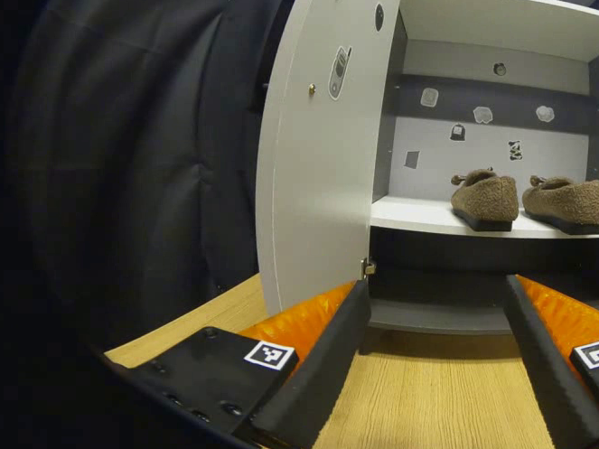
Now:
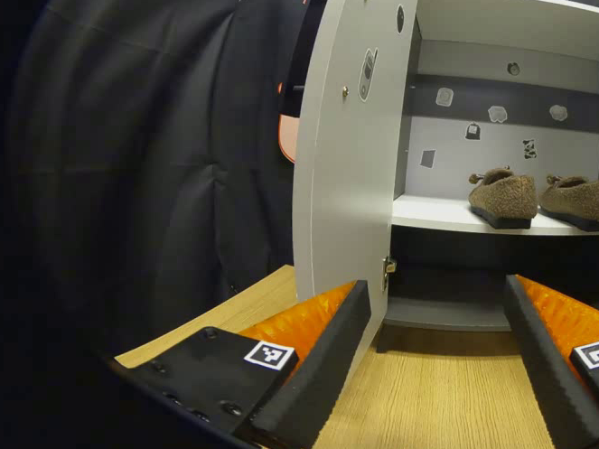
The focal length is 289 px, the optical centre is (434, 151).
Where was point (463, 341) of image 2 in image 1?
[447, 344]
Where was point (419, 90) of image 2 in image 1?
[404, 90]
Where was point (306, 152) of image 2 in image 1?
[268, 149]
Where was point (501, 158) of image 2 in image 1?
[486, 159]
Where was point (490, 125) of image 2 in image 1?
[475, 125]
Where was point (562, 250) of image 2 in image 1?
[545, 253]
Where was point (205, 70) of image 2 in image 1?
[193, 68]
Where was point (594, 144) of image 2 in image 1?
[582, 146]
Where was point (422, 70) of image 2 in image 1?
[407, 71]
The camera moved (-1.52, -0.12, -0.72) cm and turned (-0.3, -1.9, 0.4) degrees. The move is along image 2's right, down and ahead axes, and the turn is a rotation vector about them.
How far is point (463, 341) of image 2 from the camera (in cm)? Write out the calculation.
Same point in image 1: (447, 344)
Lens distortion: too large to triangulate
Depth by eye ≈ 48.5 cm
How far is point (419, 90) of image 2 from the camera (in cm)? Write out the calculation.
Same point in image 1: (404, 90)
Lens distortion: too large to triangulate
Depth by eye ≈ 67.8 cm
